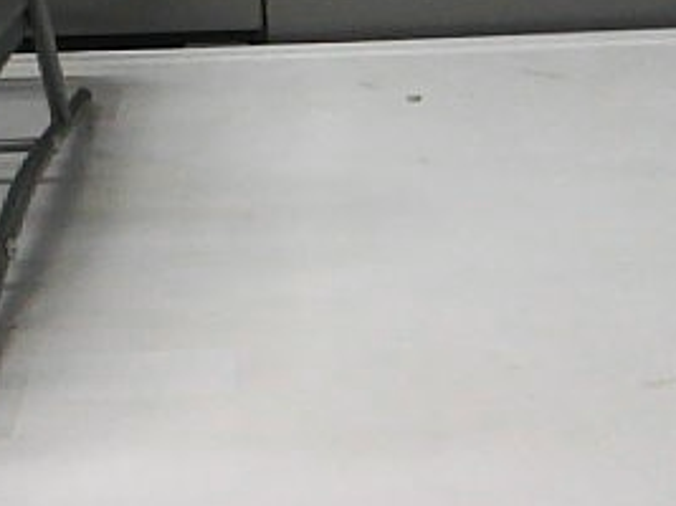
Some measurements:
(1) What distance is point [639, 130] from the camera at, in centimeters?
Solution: approx. 62.9 cm
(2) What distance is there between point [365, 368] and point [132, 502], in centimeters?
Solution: approx. 10.5 cm
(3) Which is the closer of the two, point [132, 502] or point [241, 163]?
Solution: point [132, 502]
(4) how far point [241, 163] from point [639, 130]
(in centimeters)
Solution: approx. 19.8 cm
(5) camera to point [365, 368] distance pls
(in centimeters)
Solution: approx. 45.3 cm
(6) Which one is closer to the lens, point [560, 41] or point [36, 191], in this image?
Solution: point [36, 191]
